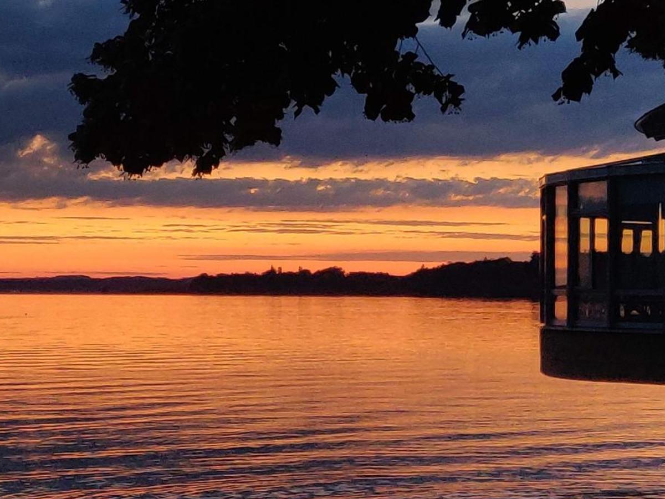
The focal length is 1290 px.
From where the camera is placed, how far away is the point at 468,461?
3729 centimetres

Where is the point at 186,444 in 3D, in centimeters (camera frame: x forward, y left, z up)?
(4037, 458, -611)

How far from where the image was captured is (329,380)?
230 feet

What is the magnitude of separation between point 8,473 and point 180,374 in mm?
39697

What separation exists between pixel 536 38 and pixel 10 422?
36.3 m

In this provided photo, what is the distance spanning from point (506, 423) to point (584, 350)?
26.1 metres

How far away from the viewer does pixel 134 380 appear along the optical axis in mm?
68709

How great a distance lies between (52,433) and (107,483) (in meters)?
11.3

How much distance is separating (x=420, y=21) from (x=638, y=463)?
1020 inches

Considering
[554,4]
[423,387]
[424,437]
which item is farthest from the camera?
[423,387]

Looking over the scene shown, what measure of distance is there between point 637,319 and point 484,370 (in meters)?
58.1

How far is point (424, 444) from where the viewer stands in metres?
41.2

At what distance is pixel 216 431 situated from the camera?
43978 mm

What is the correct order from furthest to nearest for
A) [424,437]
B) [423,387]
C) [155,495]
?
1. [423,387]
2. [424,437]
3. [155,495]

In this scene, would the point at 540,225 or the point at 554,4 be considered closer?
the point at 554,4

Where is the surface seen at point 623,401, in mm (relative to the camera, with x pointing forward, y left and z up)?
(59156, -13269, -6934)

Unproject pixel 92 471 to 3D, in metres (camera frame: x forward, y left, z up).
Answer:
(34.51, 6.44, -5.94)

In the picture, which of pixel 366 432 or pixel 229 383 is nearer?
pixel 366 432

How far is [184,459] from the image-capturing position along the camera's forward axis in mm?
36748

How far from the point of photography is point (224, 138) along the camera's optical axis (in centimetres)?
1442

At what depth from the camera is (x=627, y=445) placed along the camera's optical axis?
41.5 metres

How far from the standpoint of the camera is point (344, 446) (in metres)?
40.2

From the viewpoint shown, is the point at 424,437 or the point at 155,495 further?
the point at 424,437
